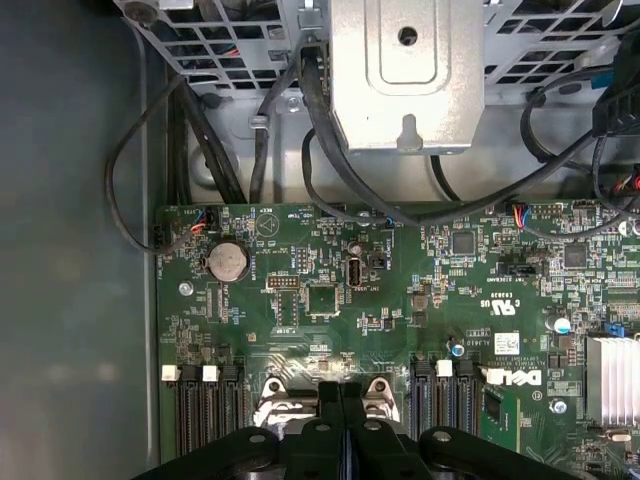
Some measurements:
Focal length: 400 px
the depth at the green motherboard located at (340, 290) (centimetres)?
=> approximately 20.8 cm
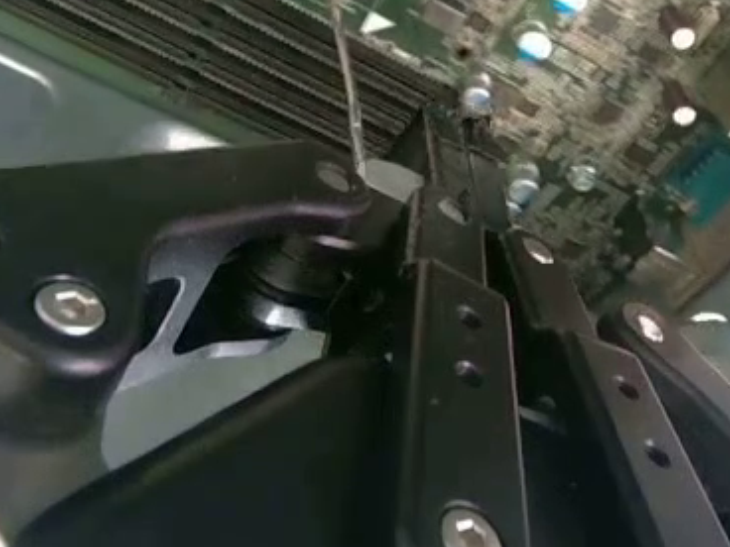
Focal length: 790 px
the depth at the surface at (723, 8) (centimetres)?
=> approximately 18.6 cm
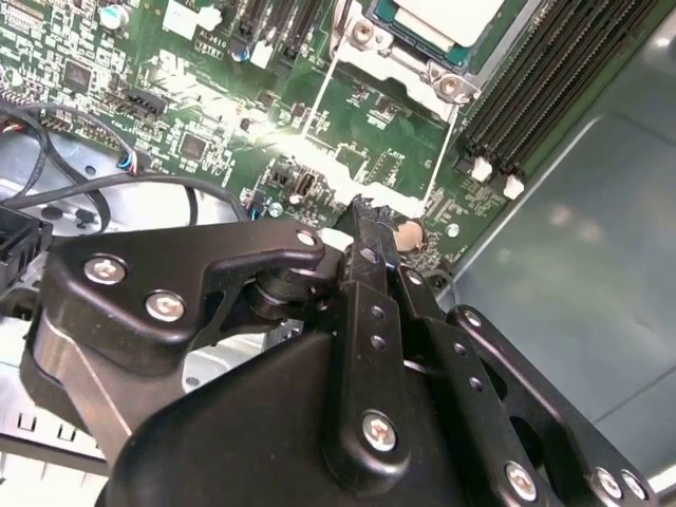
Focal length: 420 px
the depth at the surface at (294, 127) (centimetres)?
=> approximately 20.7 cm
